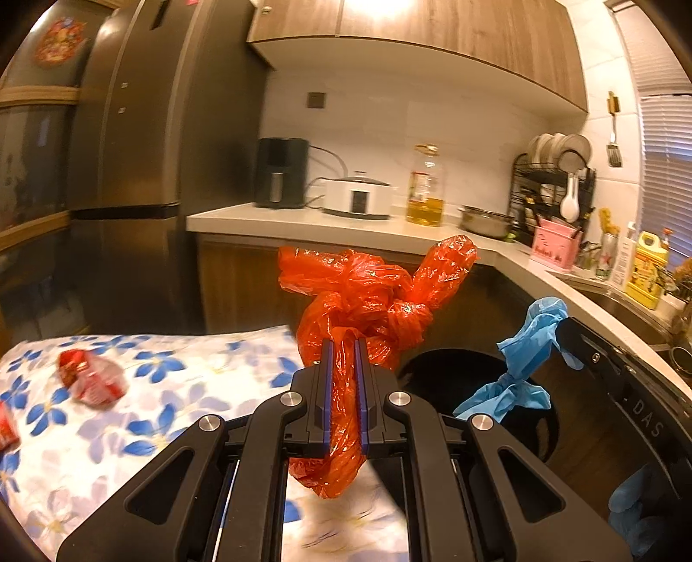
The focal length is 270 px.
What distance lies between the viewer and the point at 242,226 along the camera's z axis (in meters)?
0.746

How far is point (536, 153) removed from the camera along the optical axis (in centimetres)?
84.4

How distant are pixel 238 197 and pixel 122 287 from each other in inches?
24.79

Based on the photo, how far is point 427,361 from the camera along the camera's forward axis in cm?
34.4

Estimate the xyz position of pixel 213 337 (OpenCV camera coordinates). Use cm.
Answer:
(-25.8, 10.9, 47.8)

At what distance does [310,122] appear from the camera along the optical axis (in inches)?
44.04

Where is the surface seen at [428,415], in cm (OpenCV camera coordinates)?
(2.5, 3.9, 6.9)

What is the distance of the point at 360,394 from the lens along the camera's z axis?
0.080 meters

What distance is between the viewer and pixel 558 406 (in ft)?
1.154

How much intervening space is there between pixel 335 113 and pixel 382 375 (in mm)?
1316

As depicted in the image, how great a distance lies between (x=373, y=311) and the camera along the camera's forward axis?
0.124m

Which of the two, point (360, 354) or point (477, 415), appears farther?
point (360, 354)

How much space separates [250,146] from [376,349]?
49.50 inches

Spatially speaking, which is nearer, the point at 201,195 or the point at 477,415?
the point at 477,415

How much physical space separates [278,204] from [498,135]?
1.142m

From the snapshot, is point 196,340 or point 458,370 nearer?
point 458,370

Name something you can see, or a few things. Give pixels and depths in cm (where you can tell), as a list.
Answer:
- red crumpled wrapper (91, 376)
- air fryer (281, 173): 96.1 cm
- knotted red plastic bag (372, 294): 12.9 cm
- floral-cloth table (182, 389): 30.5 cm
- steel fridge (143, 130): 53.3 cm
- bin (459, 368): 35.5 cm

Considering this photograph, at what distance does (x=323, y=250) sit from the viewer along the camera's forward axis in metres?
0.766
